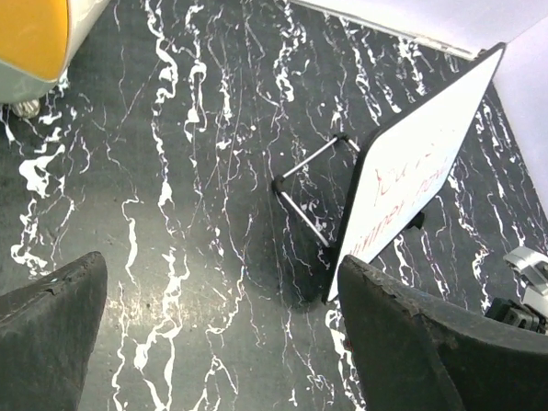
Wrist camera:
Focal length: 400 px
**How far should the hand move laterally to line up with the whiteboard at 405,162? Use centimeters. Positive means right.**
17.0

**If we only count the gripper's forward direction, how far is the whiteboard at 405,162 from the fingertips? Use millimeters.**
194

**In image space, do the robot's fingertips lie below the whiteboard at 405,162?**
yes

